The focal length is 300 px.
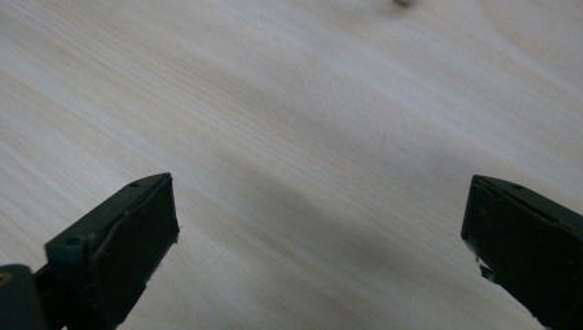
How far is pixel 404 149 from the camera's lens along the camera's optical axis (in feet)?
0.431

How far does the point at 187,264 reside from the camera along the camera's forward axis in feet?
0.431

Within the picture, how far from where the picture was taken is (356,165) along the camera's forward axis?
0.433 ft

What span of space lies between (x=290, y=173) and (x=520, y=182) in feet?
0.323

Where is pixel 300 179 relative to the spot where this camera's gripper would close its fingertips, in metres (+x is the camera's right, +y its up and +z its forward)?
(-0.005, 0.000, 0.020)

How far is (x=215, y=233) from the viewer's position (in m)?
0.132

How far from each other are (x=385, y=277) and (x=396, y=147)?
0.056 meters

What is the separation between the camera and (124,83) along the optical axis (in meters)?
0.144

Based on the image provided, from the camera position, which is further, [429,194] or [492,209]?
[429,194]

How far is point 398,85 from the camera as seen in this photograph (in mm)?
135

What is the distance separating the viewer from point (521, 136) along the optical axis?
129 millimetres

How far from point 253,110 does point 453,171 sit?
9.2 centimetres

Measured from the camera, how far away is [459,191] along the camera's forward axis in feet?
0.419

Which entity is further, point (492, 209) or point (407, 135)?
point (407, 135)

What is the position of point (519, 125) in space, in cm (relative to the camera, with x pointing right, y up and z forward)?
(10.0, 1.7, 12.9)

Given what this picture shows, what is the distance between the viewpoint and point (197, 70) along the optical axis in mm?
142

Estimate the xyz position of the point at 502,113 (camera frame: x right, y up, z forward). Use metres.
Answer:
(0.093, 0.023, 0.131)

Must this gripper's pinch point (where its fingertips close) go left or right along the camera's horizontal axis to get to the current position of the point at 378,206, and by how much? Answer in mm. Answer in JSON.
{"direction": "right", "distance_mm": 29}

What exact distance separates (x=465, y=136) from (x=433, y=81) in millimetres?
28

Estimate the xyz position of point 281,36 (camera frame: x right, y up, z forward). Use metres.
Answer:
(-0.005, 0.061, 0.142)

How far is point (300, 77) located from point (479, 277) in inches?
4.53

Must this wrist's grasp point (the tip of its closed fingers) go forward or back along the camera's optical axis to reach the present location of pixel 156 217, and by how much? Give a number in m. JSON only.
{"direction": "back", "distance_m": 0.033}

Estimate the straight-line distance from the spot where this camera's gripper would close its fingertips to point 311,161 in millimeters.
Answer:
22

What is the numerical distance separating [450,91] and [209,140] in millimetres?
111

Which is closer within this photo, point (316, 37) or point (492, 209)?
point (492, 209)
